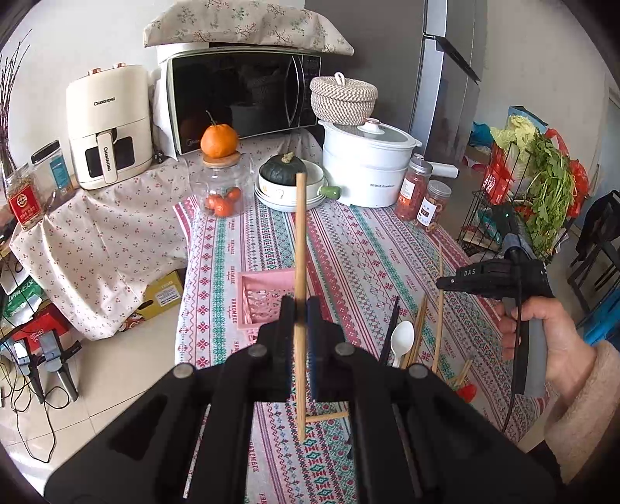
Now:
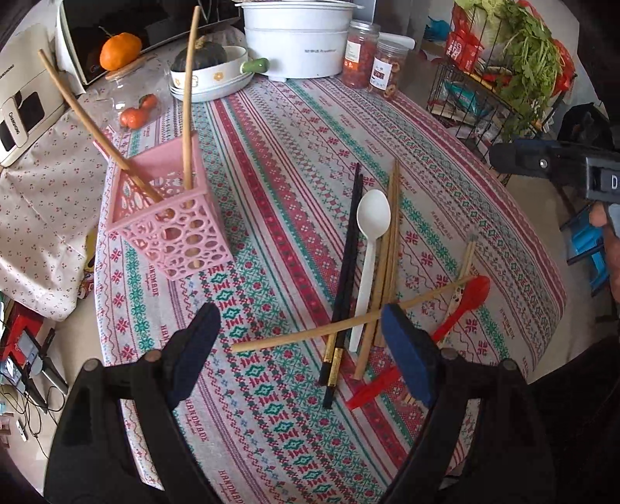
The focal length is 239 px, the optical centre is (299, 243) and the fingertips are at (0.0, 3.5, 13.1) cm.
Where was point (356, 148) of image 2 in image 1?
[398, 283]
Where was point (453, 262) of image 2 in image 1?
[452, 374]
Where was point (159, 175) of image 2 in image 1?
[263, 289]
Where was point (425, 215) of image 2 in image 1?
[438, 340]
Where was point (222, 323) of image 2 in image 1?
[289, 397]
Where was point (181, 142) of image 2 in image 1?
[291, 274]
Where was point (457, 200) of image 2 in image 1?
[466, 327]
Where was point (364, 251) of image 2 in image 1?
[391, 363]
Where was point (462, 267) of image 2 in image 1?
[458, 378]
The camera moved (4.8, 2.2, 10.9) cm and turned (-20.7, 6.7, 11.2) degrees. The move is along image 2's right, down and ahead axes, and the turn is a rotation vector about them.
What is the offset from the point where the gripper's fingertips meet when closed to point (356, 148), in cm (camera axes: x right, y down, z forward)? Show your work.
Match in image 1: (398, 283)
Lens distortion: too large to triangulate
Depth by eye ≈ 30.1 cm
Right of the camera ≈ 7.8 cm
Down from the camera ≈ -13.0 cm
Offset = (right, down, depth) − fingertips = (7.8, -13.0, 30.1) − (0.0, 3.5, 13.1) = (7.8, -16.5, 17.0) cm
Between the fingers? no
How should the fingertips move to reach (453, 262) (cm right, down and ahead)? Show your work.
Match in image 1: (452, 374)
Lens distortion: too large to triangulate
Depth by eye ≈ 21.8 cm
Right of the camera ≈ 16.7 cm
Down from the camera ≈ 2.0 cm
Offset = (right, down, depth) − fingertips = (16.7, 2.0, 21.8) − (0.0, 3.5, 13.1) = (16.7, -1.5, 8.7) cm
Between the fingers? no
